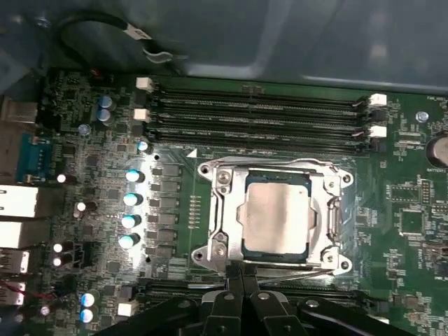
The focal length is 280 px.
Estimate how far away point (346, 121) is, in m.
0.184
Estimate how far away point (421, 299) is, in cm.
17.8
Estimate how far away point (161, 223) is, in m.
0.172
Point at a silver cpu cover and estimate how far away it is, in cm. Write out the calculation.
Pixel: (262, 217)
Opposite edges: (210, 214), (341, 217)
Size in pixels = √((341 - 210)² + (217 - 214)²) = 131 px
True size ≈ 8.3 cm
Depth = focal length · true size / size in pixels = 280 · 8.3 / 131 = 17.7 cm
